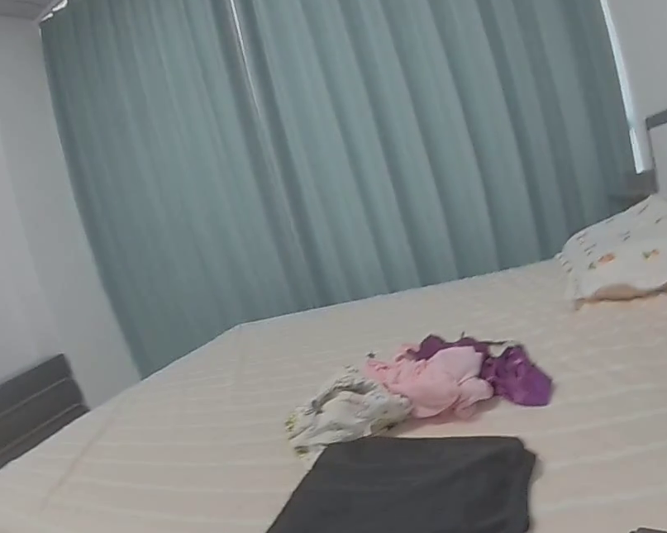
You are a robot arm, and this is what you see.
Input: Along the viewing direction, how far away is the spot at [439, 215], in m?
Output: 1.967 m.
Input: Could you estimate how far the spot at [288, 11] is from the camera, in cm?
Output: Approximately 204.2 cm.
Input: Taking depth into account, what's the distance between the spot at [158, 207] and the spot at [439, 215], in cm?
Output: Roughly 168.9 cm in a straight line.
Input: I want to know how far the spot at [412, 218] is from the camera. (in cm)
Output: That's 202.2 cm.
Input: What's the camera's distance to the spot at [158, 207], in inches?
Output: Close to 102.9 in.
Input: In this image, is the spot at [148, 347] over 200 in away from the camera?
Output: No.
